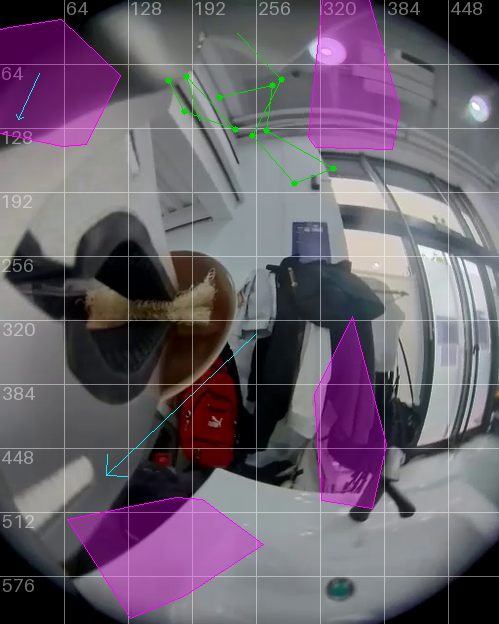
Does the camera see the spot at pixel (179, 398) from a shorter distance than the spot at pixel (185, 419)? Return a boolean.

false

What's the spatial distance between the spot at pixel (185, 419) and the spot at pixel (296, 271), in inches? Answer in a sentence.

The actual distance between the spot at pixel (185, 419) and the spot at pixel (296, 271) is close to 33.6 inches.

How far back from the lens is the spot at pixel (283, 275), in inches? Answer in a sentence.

The estimated depth of the spot at pixel (283, 275) from the camera is 31.7 inches.

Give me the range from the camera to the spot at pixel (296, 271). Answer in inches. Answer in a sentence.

The estimated depth of the spot at pixel (296, 271) from the camera is 25.7 inches.

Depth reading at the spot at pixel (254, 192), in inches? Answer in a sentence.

From the viewpoint of this photo, the spot at pixel (254, 192) is 57.1 inches away.

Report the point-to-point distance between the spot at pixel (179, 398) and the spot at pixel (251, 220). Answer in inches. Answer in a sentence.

The actual distance between the spot at pixel (179, 398) and the spot at pixel (251, 220) is close to 62.4 inches.

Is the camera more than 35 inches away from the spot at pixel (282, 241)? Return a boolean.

true

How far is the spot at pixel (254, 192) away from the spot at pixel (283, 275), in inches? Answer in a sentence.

The segment joining the spot at pixel (254, 192) and the spot at pixel (283, 275) has a length of 54.8 inches.

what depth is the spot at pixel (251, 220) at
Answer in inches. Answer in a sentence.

The picture puts the spot at pixel (251, 220) at a depth of 52.9 inches.

